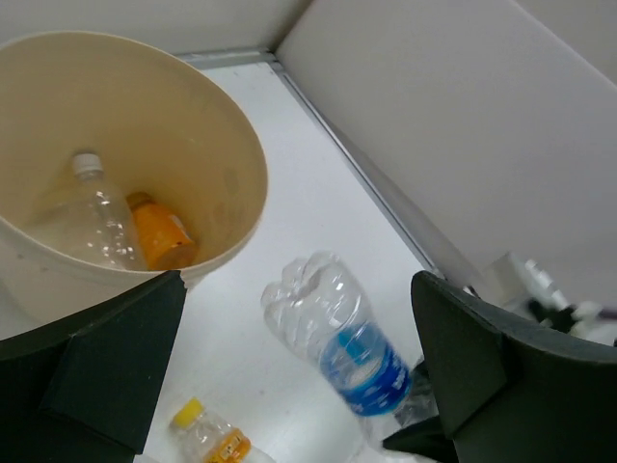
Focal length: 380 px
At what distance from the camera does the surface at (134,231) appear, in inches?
17.8in or so.
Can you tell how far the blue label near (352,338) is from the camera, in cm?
Around 26.6cm.
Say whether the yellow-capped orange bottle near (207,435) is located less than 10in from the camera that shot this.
No.
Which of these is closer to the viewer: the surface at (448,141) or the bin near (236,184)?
That would be the bin near (236,184).
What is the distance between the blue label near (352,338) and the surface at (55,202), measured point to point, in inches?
Just about 15.6in.
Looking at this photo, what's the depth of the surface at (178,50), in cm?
About 73.2cm.
